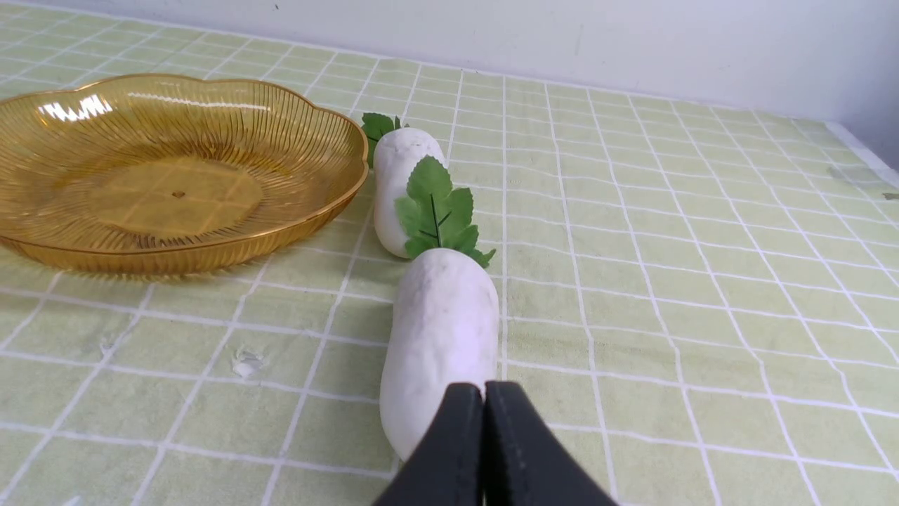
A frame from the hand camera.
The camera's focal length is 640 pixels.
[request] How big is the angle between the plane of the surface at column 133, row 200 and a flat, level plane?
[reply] 1°
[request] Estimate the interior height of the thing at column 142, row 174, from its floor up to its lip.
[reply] 1.4 inches
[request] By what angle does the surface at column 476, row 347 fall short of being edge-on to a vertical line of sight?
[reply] 51°
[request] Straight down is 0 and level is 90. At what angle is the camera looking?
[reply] 57°
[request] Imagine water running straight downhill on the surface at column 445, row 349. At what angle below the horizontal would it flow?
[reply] 15°
